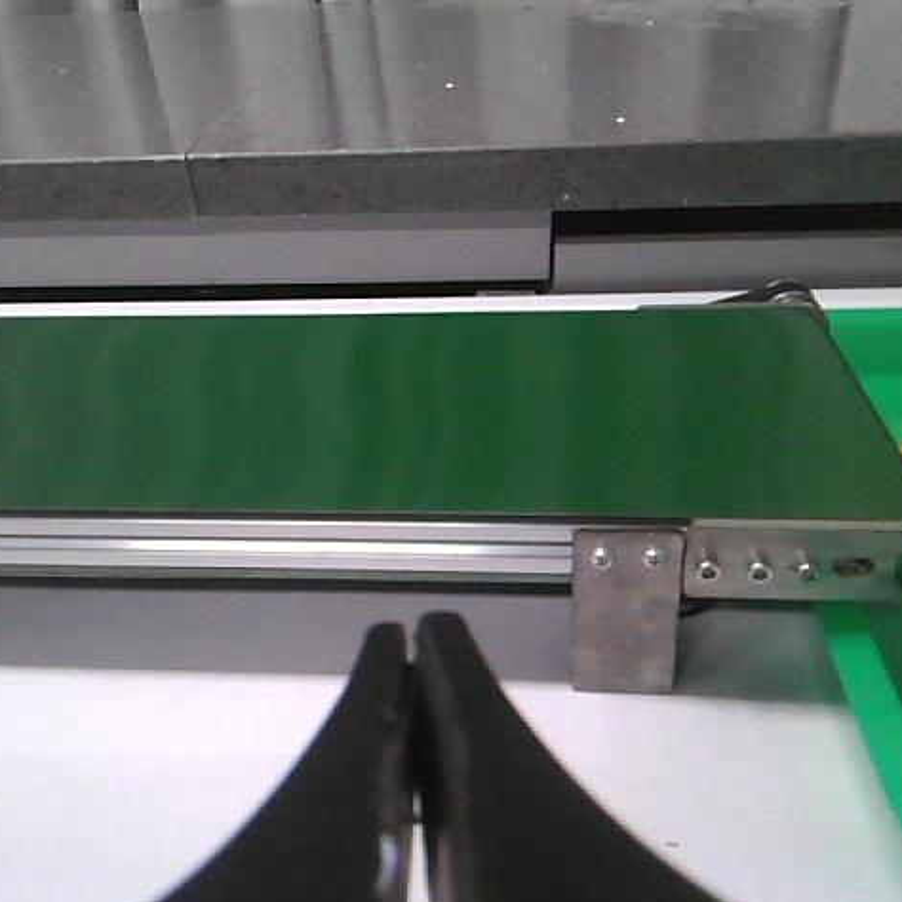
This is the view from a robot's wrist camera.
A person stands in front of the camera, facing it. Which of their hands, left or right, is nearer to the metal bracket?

left

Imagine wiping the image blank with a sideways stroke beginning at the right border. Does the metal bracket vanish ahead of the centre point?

yes

